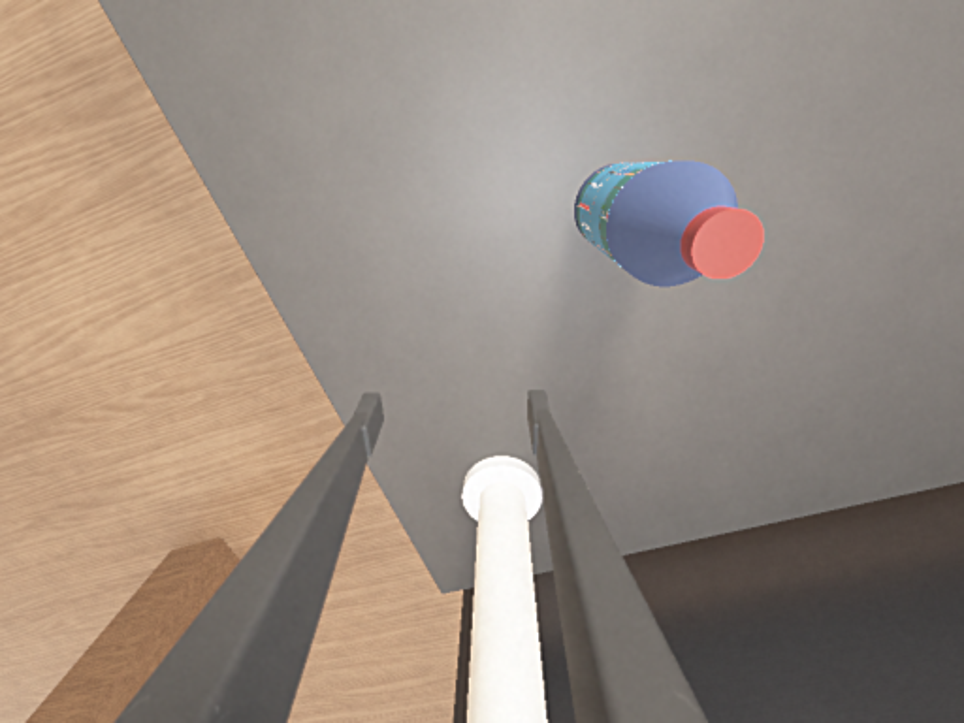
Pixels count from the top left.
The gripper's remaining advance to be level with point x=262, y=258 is 27.7 centimetres.
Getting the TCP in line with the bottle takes 9.9 centimetres right and 3.6 centimetres up.
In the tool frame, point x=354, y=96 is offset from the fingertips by 9.2 centimetres left, 10.2 centimetres up and 28.1 centimetres forward.
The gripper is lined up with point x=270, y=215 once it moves 17.9 centimetres left and 1.3 centimetres up.
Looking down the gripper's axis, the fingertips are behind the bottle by 10.8 centimetres.
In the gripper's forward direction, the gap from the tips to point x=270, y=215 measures 27.9 centimetres.
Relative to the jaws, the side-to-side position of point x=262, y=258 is 19.4 centimetres left.
